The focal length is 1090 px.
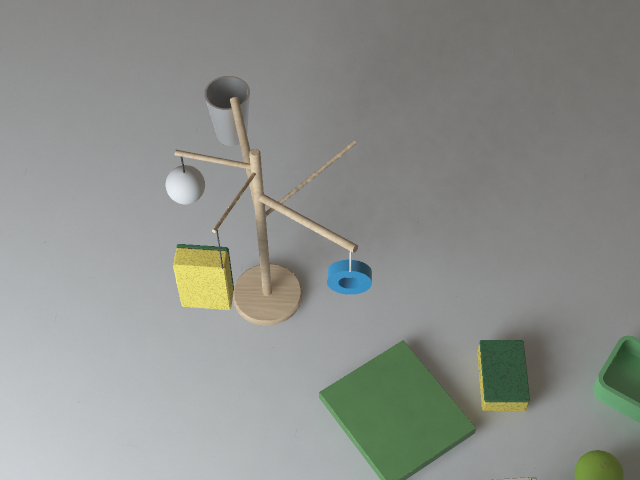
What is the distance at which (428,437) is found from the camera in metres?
1.659

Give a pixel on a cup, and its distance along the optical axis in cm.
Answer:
(221, 101), 173.1 cm

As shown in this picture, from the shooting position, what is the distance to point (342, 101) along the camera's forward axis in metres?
2.066

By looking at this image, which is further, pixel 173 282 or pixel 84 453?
pixel 173 282

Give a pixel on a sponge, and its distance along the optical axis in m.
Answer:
(203, 276), 1.553 m

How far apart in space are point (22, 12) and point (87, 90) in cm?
26.2

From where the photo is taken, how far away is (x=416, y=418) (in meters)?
1.677

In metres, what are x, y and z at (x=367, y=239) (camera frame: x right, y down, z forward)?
(0.082, -0.001, 1.889)

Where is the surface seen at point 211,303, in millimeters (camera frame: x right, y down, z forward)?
(-160, 94, 1614)

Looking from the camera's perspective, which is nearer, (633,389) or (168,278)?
(633,389)

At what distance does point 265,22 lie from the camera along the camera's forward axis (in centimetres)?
218.5

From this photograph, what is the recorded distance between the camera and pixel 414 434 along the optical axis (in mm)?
1662

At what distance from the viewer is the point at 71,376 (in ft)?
5.724

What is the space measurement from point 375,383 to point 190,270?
36.6 cm

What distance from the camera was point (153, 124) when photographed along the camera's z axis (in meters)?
2.038

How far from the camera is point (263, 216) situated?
1625 millimetres

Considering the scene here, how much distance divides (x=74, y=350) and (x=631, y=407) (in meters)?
0.883

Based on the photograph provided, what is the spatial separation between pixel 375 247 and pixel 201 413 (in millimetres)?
418
